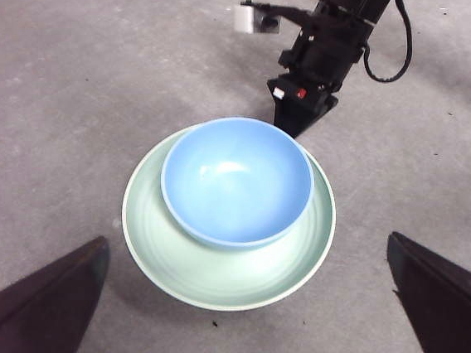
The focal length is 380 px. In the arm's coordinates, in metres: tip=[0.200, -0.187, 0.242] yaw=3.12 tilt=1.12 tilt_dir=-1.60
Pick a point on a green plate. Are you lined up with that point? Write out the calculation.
Green plate: pixel (228, 282)
Going straight down, the gripper lands: below the image
Error right in the image ≈ -0.018 m
Error up in the image ≈ 0.072 m
Image right, in the arm's axes = (cos(yaw), sin(yaw)) = (cos(3.12), sin(3.12)) = (-1.000, 0.022)
Image up, in the arm's axes = (-sin(yaw), cos(yaw)) = (-0.022, -1.000)
Move = error right × image right + error up × image up = -0.018 × (-1.000, 0.022) + 0.072 × (-0.022, -1.000) = (0.016, -0.072) m
New position = tip + move = (0.200, -0.187) + (0.016, -0.072) = (0.216, -0.259) m
Length of the move = √(0.016² + (-0.072)²) = 0.074 m
Lined up (within 0.02 m)? 0.074 ≥ 0.02, so no
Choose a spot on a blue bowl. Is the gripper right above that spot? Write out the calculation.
Blue bowl: pixel (236, 180)
Going straight down, the gripper lands: below the image
Error right in the image ≈ -0.013 m
Error up in the image ≈ 0.180 m
Image right, in the arm's axes = (cos(yaw), sin(yaw)) = (cos(3.12), sin(3.12)) = (-1.000, 0.022)
Image up, in the arm's axes = (-sin(yaw), cos(yaw)) = (-0.022, -1.000)
Move = error right × image right + error up × image up = -0.013 × (-1.000, 0.022) + 0.180 × (-0.022, -1.000) = (0.009, -0.180) m
New position = tip + move = (0.200, -0.187) + (0.009, -0.180) = (0.209, -0.367) m
Length of the move = √(0.009² + (-0.180)²) = 0.180 m
Lined up (within 0.02 m)? 0.180 ≥ 0.02, so no
